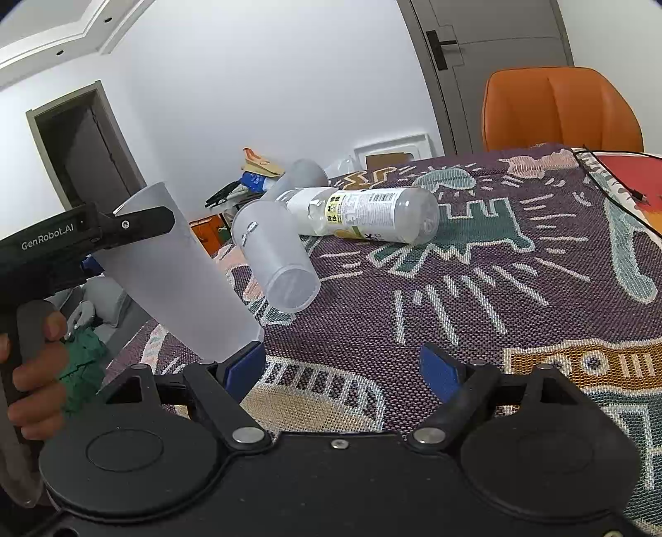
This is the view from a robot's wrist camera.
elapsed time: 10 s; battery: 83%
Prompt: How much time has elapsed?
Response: 10 s

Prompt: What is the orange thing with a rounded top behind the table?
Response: A chair back

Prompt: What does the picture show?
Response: A black gripper with blue pads faces a table covered in a patterned woven cloth, with translucent plastic containers on it and a hand holding a black tool at the left.

Prompt: Estimate depth: the patterned woven cloth at (476, 289). I need it in mm. Format: JSON
Response: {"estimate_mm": 247}

Prompt: What's the z-distance of the spot at (415, 384) from the camera (mm)? Format: JSON
Response: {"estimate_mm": 199}

Prompt: The spot at (132, 72) vs the spot at (577, 370): is the first one nearer the camera? Format: JSON
Response: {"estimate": false}

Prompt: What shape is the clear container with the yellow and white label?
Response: It is roughly cylindrical.

